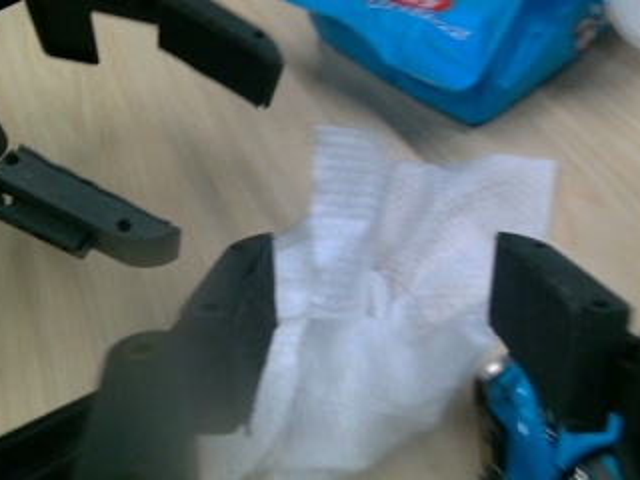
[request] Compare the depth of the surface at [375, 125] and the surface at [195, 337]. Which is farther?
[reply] surface at [375, 125]
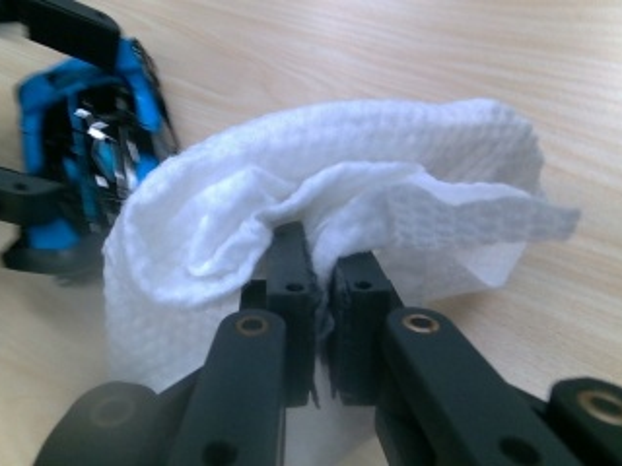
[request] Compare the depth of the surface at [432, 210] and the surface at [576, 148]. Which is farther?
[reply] surface at [576, 148]
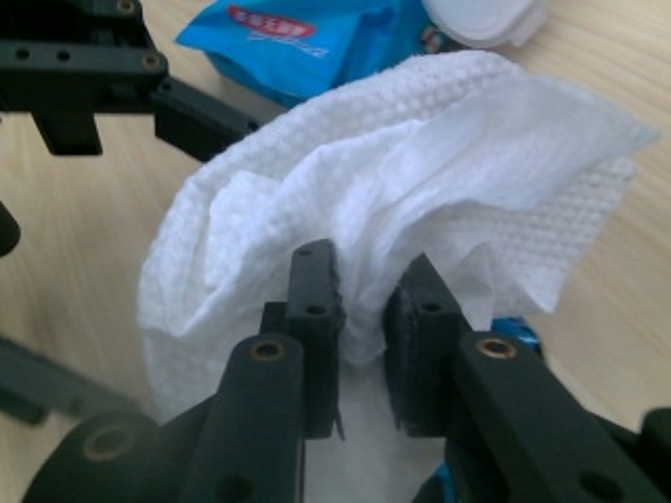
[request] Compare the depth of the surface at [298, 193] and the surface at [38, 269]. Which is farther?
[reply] surface at [38, 269]
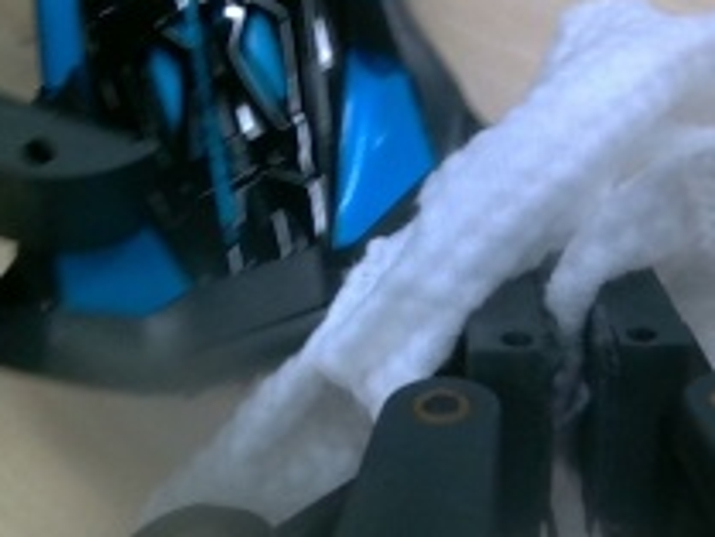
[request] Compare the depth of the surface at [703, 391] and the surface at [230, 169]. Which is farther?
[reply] surface at [230, 169]
